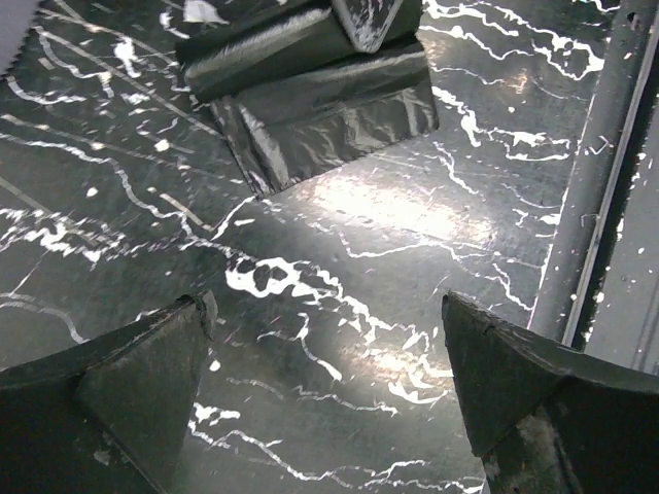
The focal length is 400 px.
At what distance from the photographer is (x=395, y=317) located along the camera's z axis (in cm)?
25.9

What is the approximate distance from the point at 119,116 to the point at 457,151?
0.205 m

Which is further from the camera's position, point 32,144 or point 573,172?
point 573,172

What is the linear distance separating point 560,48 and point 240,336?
0.906 ft

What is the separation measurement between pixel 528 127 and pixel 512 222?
0.063m

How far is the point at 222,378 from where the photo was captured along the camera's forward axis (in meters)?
0.249

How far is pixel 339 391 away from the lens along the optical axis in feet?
0.849

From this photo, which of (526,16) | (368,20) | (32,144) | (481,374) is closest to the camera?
(481,374)

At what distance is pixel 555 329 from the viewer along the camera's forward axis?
0.276 metres

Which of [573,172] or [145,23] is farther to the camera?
[573,172]

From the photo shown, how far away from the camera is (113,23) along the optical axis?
22.7 centimetres

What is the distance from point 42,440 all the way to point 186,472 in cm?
22.3

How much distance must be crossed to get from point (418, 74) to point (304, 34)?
6.6 centimetres

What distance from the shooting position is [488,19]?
0.824 feet

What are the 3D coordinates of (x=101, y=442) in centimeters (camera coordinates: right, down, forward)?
(-4.5, 3.8, 7.8)

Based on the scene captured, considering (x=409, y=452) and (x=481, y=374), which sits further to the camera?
(x=409, y=452)

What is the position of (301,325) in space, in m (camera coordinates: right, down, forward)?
(-0.019, 0.047, 0.253)

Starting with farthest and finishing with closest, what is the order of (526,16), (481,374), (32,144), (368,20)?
(526,16)
(32,144)
(368,20)
(481,374)

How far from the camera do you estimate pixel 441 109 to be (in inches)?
9.93

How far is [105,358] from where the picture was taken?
0.084 meters

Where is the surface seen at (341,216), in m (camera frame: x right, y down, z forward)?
(0.006, -0.021, 0.250)

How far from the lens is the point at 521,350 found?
0.291ft

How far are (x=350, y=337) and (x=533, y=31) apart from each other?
229 mm
